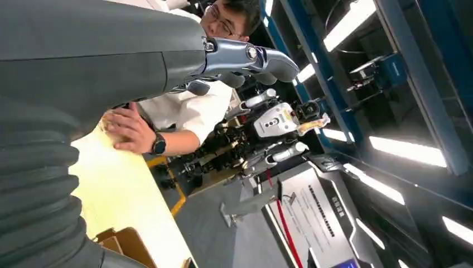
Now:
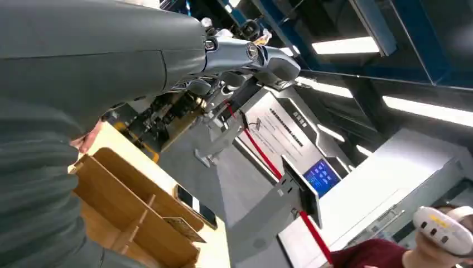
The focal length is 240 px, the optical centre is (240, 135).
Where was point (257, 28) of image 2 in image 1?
[317, 109]
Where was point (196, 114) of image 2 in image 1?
[234, 172]
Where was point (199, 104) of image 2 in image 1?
[240, 163]
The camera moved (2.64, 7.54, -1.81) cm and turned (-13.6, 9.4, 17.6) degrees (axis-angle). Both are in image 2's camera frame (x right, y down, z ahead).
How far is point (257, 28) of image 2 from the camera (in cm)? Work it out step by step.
In image 1: (317, 109)
Lens distortion: small
With the camera's turn undone = (317, 109) rotated by (13.6, -9.4, -17.6) degrees = (259, 34)
Shift in y = 34 - 28 = 6 px, too small to triangulate
Depth ≈ 204.1 cm
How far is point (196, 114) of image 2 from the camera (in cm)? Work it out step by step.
In image 1: (234, 172)
Lens distortion: small
With the camera's turn undone = (234, 172) rotated by (13.6, -9.4, -17.6) degrees = (198, 122)
Shift in y = 122 - 114 = 8 px, too small to triangulate
Depth ≈ 227.9 cm
